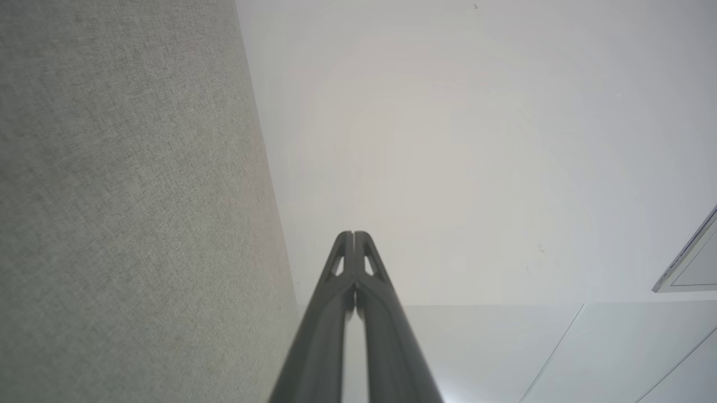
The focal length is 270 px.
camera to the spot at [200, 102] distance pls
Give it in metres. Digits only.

0.224

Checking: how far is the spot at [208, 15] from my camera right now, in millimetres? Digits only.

243

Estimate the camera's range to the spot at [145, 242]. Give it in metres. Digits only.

0.163

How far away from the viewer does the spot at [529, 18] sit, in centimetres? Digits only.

40.1

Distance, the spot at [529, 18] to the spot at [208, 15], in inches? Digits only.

17.5

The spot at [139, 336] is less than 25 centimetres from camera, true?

Yes.

